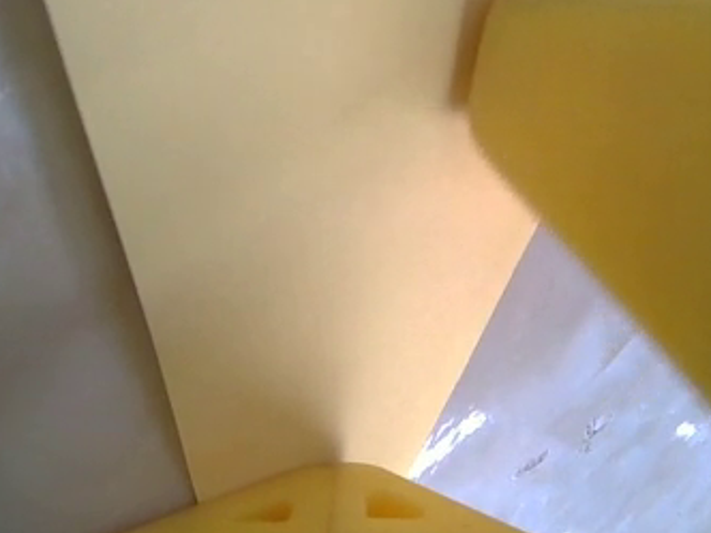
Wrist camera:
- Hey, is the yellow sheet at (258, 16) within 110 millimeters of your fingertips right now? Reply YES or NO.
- YES
